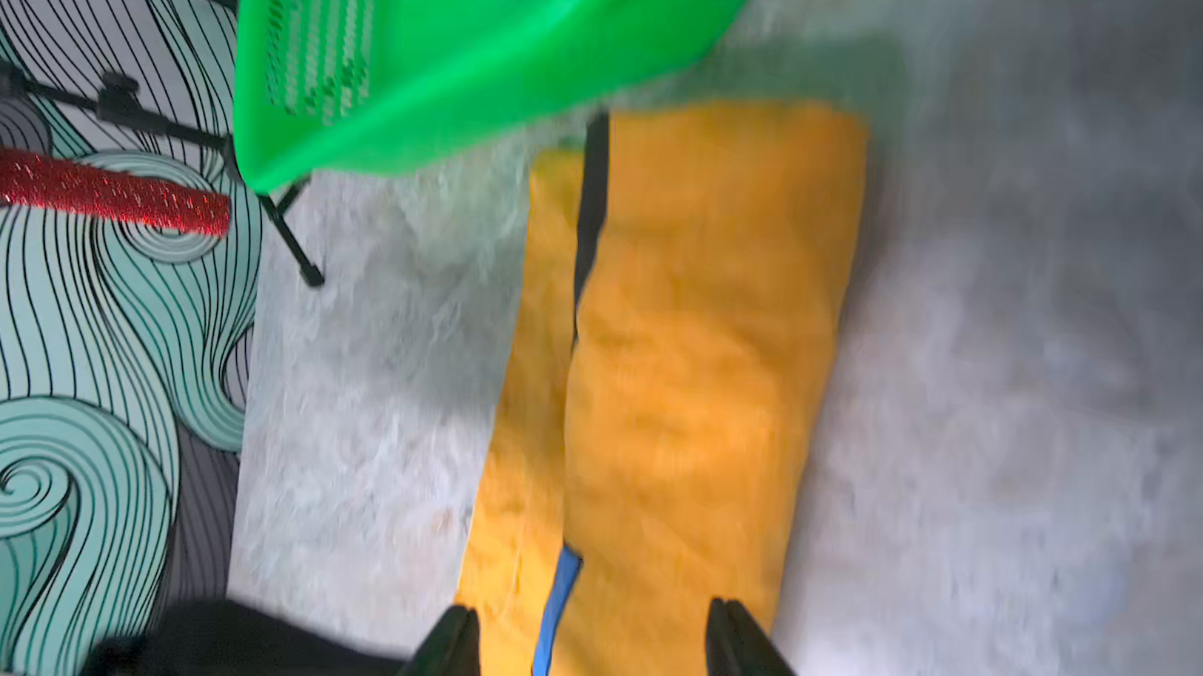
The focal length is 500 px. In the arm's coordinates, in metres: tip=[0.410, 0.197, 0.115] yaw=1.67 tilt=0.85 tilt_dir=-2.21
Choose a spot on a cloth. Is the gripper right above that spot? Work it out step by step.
Cloth: at (666, 383)
Going straight down, the gripper lands at: (741, 537)
Offset right in the image ≈ -0.020 m
Offset up in the image ≈ 0.044 m
Image right, in the arm's axes = (cos(yaw), sin(yaw)) = (cos(1.67), sin(1.67)) = (-0.099, 0.995)
Image up, in the arm's axes = (-sin(yaw), cos(yaw)) = (-0.995, -0.099)
Move = offset right · image right + offset up · image up = -0.020 · (-0.099, 0.995) + 0.044 · (-0.995, -0.099) = (-0.042, -0.024) m
Goal = tip + move = (0.410, 0.197) + (-0.042, -0.024) = (0.368, 0.173) m
Distance to move = √((-0.042)² + (-0.024)²) = 0.048 m
Lined up (within 0.02 m)? 0.048 ≥ 0.02, so no
